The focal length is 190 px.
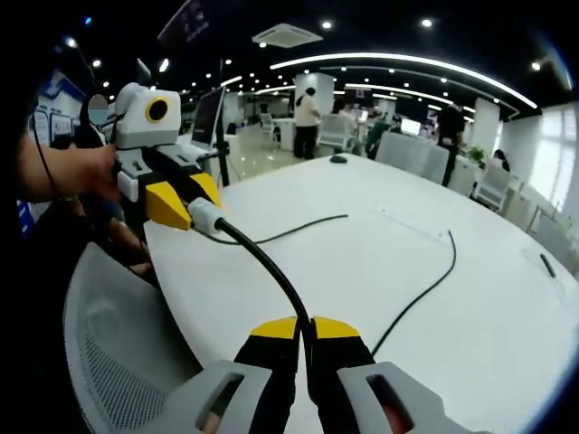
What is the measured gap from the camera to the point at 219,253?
39.2 centimetres

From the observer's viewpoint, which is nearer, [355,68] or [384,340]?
[384,340]

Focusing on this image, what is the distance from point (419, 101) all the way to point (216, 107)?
137.89 inches

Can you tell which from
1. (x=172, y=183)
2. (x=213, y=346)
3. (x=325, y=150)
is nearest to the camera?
(x=172, y=183)

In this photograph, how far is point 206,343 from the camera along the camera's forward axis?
0.737 ft

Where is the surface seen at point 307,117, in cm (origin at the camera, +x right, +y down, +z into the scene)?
(16.3, -190.9, 304.5)

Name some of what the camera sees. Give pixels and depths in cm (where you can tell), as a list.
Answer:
- gland (204, 217): 11.4 cm
- grey mesh chair (118, 334)
- cable (262, 261)

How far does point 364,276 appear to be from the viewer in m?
0.348

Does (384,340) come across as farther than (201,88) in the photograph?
No

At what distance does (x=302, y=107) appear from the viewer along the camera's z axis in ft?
9.774

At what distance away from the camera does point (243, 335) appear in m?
0.244

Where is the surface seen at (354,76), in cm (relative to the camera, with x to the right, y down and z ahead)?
(182.0, -481.2, 463.5)

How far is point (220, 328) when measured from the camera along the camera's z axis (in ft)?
0.818

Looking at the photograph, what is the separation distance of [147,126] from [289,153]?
4.259 m

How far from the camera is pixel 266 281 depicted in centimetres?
33.6

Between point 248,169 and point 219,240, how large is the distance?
3.094 meters

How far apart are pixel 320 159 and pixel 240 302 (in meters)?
0.913

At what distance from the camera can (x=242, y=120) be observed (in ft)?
16.781
